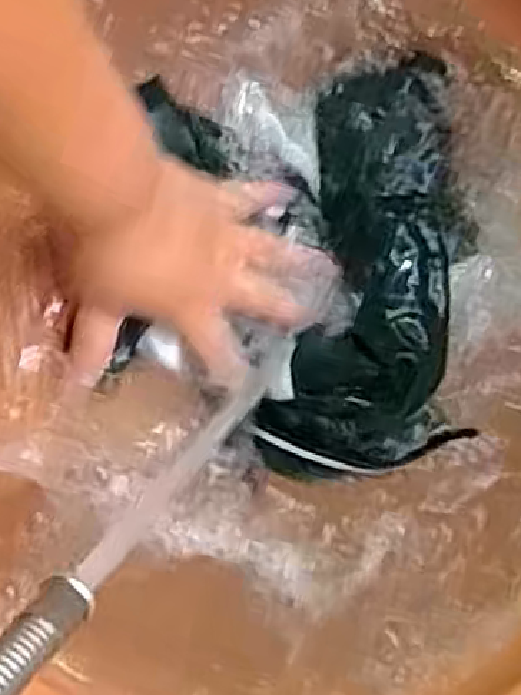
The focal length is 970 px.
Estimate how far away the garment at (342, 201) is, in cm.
51.5
